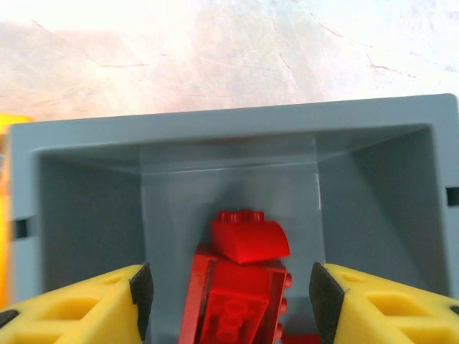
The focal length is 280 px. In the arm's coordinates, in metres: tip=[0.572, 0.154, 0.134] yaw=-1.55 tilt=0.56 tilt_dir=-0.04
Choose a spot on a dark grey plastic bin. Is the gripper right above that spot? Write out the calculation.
Dark grey plastic bin: at (86, 201)
Going straight down, the gripper lands at: (225, 245)
Gap right in the image ≈ -0.062 m
Gap up in the image ≈ 0.026 m
Image right, in the arm's axes = (cos(yaw), sin(yaw)) = (cos(-1.55), sin(-1.55)) = (0.021, -1.000)
Image up, in the arm's axes = (-sin(yaw), cos(yaw)) = (1.000, 0.021)
Move = gap right × image right + gap up × image up = -0.062 × (0.021, -1.000) + 0.026 × (1.000, 0.021) = (0.025, 0.063) m
Goal = tip + move = (0.572, 0.154) + (0.025, 0.063) = (0.597, 0.217) m
Length of the move = √(0.025² + 0.063²) = 0.068 m
Lined up (within 0.02 m)? 0.068 ≥ 0.02, so no
